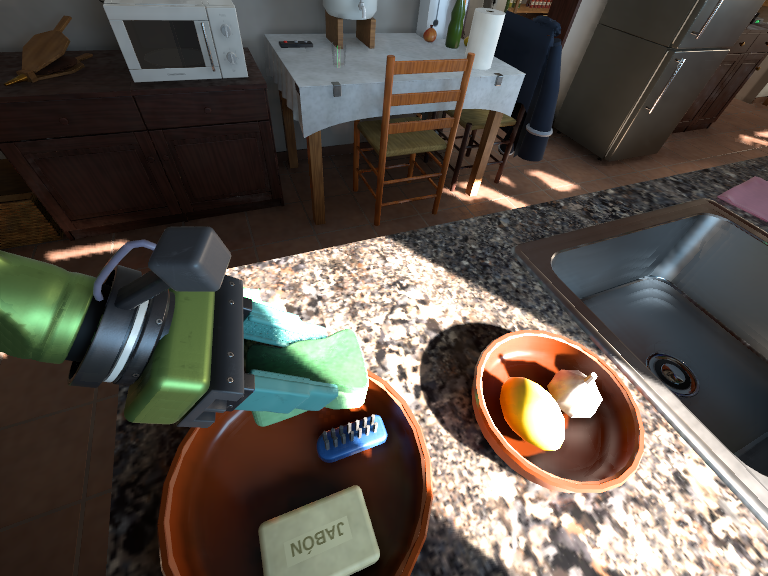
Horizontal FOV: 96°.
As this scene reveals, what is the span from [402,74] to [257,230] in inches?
43.76

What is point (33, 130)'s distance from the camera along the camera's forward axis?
55.37 inches

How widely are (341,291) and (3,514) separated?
1380mm

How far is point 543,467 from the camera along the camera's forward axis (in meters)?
0.350

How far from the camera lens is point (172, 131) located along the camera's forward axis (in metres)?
1.600

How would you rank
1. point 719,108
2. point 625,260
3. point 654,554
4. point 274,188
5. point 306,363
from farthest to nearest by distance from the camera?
point 719,108
point 274,188
point 625,260
point 654,554
point 306,363

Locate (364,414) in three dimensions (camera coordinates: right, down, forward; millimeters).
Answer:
(-21, 135, 370)

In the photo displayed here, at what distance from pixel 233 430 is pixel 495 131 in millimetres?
2184

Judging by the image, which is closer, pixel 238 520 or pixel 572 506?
pixel 238 520

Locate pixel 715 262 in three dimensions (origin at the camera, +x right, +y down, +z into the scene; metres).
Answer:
(0.699, -0.054, 0.729)

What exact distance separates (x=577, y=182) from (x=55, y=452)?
326.4 cm

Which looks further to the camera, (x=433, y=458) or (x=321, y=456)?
(x=433, y=458)

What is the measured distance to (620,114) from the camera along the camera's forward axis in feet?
8.680

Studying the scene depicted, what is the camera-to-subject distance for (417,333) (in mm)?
452

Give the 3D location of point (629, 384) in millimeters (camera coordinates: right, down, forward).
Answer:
(304, 119, 428)

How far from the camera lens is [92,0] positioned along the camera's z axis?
5.193 feet

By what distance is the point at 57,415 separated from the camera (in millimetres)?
1228

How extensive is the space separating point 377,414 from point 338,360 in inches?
4.22

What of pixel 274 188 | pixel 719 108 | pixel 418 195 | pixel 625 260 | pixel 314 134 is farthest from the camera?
pixel 719 108

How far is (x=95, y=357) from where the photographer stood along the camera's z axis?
17.3cm

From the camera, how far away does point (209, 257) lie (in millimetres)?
157

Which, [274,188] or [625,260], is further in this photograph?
[274,188]

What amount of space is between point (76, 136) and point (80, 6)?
651mm
